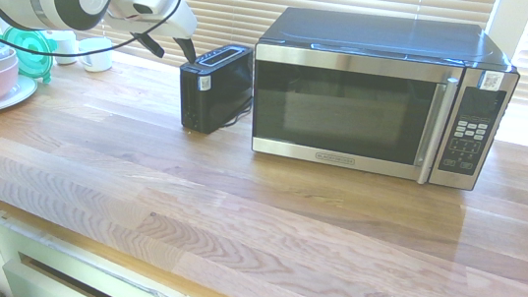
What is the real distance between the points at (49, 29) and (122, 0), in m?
0.119
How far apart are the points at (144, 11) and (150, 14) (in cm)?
1.4
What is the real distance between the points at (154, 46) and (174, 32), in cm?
13.2
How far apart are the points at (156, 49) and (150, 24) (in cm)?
12.3
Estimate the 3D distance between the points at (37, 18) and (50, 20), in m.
0.023
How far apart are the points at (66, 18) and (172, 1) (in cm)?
17.7
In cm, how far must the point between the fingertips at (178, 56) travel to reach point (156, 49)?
4.7
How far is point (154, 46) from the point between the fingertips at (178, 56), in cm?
5.2
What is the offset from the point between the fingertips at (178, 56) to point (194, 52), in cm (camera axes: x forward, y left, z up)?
-3.8, -3.7, 0.1
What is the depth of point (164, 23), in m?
0.670
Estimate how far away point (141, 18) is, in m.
0.692
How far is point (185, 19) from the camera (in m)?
0.654
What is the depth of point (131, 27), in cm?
73.2
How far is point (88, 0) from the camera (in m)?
0.528
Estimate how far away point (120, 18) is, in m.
0.717
